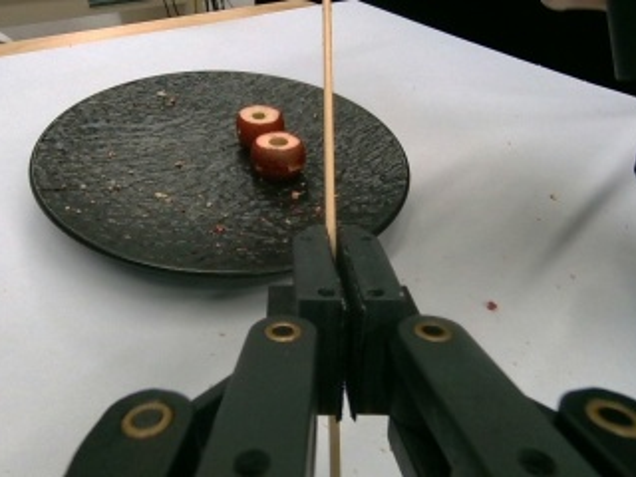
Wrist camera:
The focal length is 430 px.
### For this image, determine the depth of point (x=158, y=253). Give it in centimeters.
18.0

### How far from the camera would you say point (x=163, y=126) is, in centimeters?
27.3

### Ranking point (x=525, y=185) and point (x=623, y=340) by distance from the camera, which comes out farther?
point (x=525, y=185)

